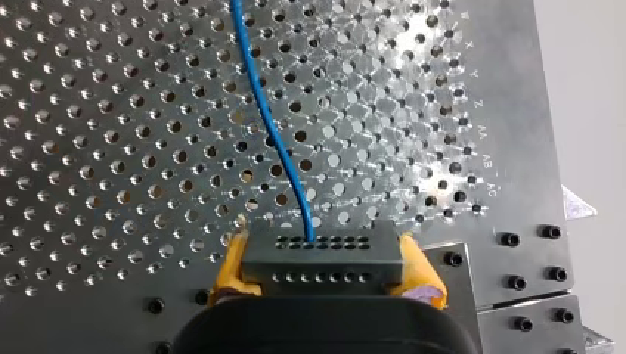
Find the depth of the silvery perforated metal table near (111, 111). Round it. Don't use digits. -> Twenty-nine centimetres
Find the depth of the plain metal plate near (485, 283). Round it. Don't use digits. -> Thirty-one centimetres
Find the depth of point (118, 50). Round it. Don't use digits. -> Twenty-nine centimetres
Find the depth of point (204, 289). Round it. Don't use digits. -> Thirty centimetres
Find the depth of point (186, 186). Round it. Don't use digits. -> Thirty centimetres
Find the depth of point (210, 248). Round it. Don't use digits. -> Thirty centimetres
what's the real distance the silvery perforated metal table near (111, 111) to the plain metal plate near (485, 283)
Round it. Don't use digits. -> Twenty-eight centimetres
